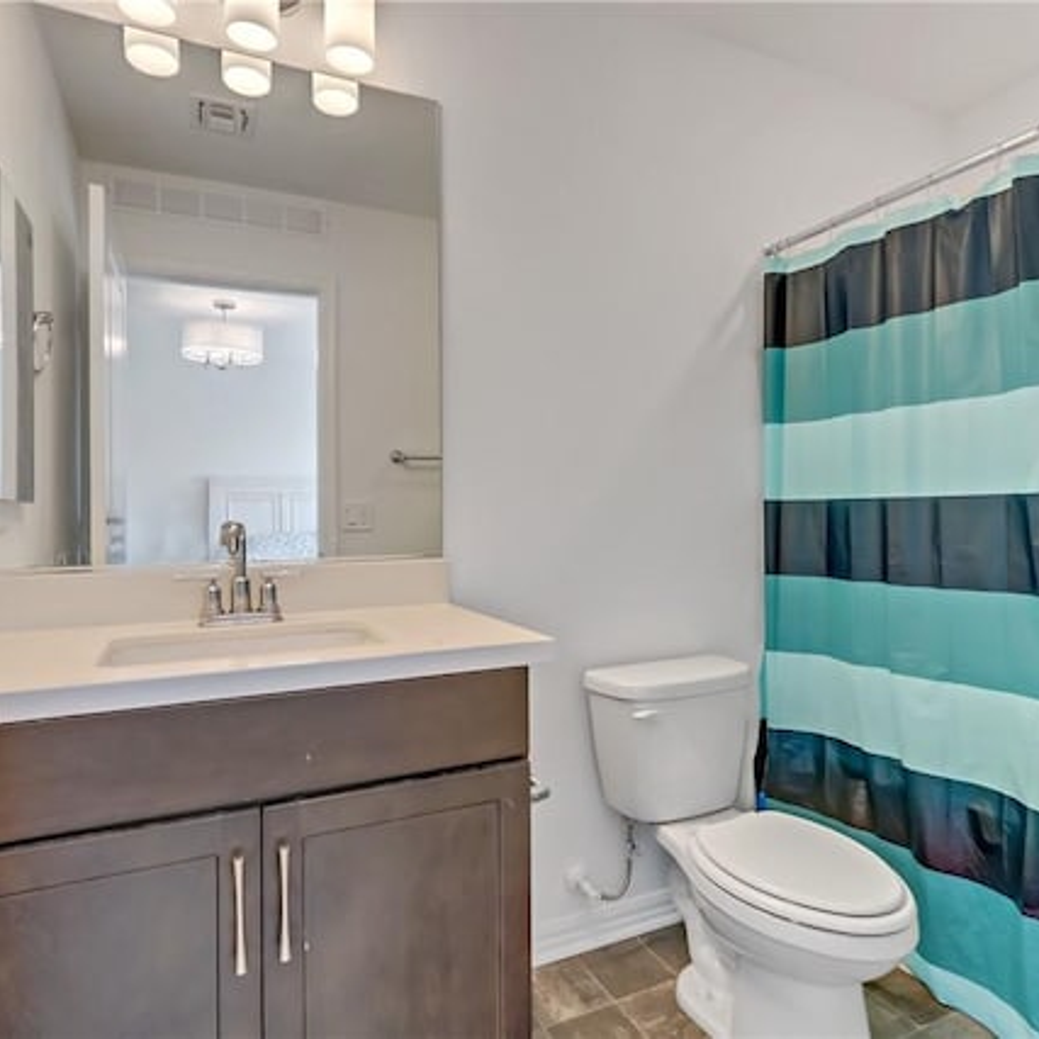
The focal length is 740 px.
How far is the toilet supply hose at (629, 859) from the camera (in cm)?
186.2
